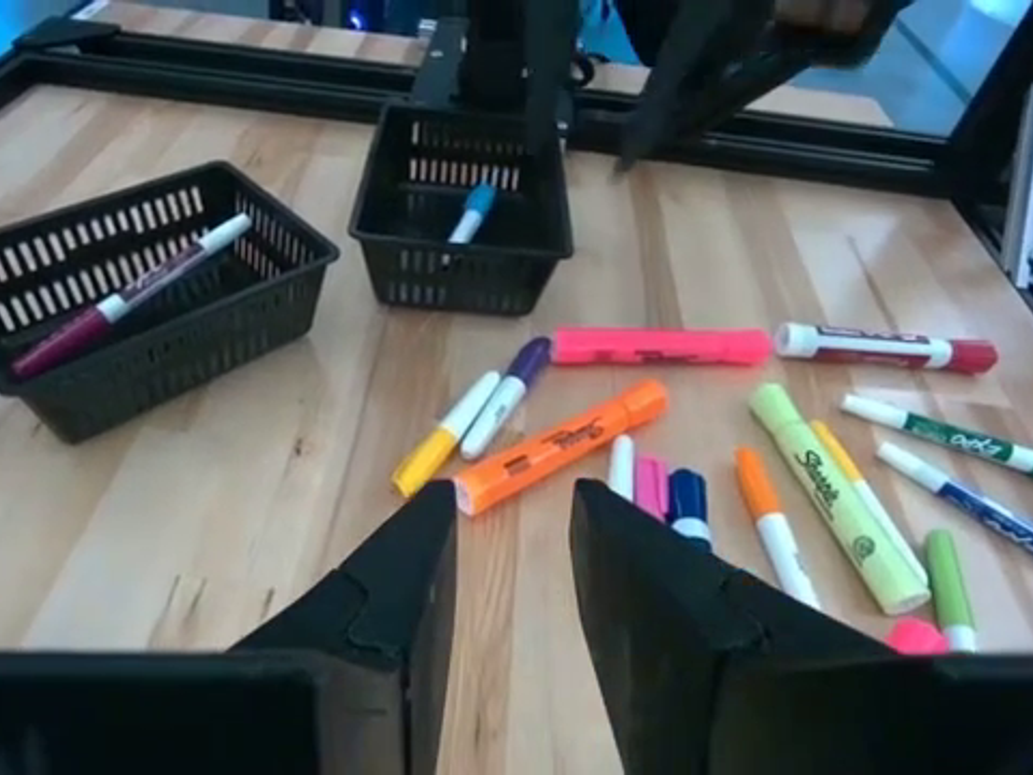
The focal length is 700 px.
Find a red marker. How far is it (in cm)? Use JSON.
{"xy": [586, 345], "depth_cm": 35.9}
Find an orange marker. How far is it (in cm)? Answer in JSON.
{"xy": [524, 463], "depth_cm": 30.1}
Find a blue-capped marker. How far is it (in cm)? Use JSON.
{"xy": [687, 481], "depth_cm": 29.9}
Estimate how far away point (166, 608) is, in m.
0.26
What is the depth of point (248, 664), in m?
0.04
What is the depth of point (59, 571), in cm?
26.5
